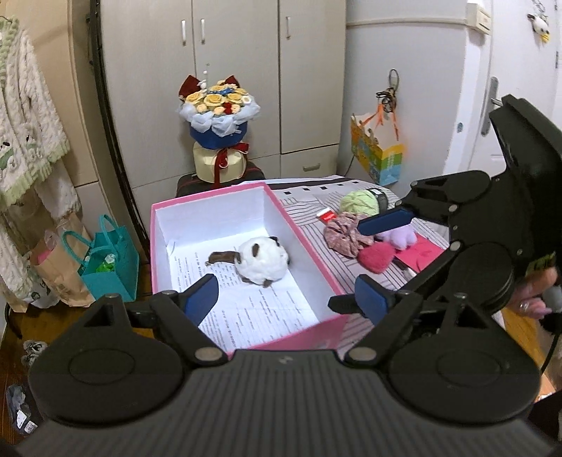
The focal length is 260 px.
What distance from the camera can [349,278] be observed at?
447 mm

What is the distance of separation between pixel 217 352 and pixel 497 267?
0.479ft

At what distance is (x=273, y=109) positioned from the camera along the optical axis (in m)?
1.109

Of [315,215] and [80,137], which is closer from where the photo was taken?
[315,215]

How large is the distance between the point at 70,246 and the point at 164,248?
78.7 centimetres

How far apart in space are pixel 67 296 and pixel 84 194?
49.7cm

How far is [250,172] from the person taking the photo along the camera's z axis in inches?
41.25

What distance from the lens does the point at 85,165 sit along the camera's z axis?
94.2 cm

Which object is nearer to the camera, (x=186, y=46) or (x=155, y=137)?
(x=186, y=46)

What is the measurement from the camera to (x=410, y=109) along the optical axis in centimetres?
86.0

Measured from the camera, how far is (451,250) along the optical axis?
14.2 centimetres

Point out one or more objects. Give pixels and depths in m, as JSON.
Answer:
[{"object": "red fuzzy heart", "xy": [375, 256], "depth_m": 0.447}, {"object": "pink card", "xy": [421, 253], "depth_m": 0.449}, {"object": "flower bouquet", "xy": [217, 115], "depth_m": 0.759}, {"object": "pink floral scrunchie", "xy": [342, 235], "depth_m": 0.484}, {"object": "purple plush", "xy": [402, 237], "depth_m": 0.449}, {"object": "green yarn ball", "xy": [360, 202], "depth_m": 0.511}]

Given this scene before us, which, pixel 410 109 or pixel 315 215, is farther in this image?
pixel 410 109

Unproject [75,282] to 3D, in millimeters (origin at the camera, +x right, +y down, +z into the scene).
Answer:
(-875, 275, 821)

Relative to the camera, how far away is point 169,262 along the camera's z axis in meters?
0.452

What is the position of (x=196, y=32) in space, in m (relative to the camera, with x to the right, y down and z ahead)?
(-0.332, -0.707, 0.782)

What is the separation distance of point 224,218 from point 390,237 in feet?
1.027

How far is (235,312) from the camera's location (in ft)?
1.248
